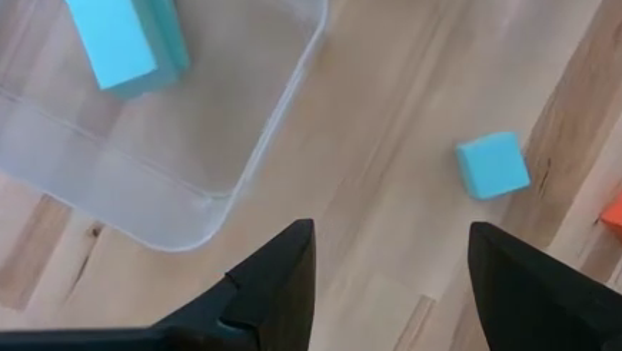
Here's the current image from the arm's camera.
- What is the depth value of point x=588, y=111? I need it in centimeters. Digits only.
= 25.6
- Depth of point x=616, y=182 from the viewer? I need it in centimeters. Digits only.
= 25.7
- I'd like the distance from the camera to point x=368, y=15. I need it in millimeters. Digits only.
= 264
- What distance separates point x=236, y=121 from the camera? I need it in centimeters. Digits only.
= 27.6
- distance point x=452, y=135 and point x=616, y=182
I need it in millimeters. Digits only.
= 104
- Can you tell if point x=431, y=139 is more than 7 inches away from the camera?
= Yes.
